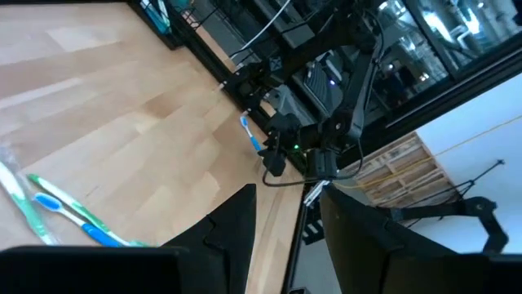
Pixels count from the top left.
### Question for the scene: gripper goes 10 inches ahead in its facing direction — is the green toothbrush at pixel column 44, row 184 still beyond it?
Nope

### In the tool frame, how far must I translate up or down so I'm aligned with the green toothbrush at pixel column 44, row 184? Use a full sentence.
The up/down offset of the green toothbrush at pixel column 44, row 184 from the tool axis, in the gripper frame, is 10.1 centimeters down.

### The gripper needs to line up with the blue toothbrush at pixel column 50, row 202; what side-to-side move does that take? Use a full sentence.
To line the gripper up with the blue toothbrush at pixel column 50, row 202, it needs to move 28.1 centimeters to the left.

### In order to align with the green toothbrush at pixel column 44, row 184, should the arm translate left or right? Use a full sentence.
In this image, the green toothbrush at pixel column 44, row 184 sits on the gripper's left.

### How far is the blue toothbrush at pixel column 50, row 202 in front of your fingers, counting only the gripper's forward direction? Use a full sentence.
Depth-wise, along the approach, the blue toothbrush at pixel column 50, row 202 lies in front of the fingers by 18.9 centimeters.

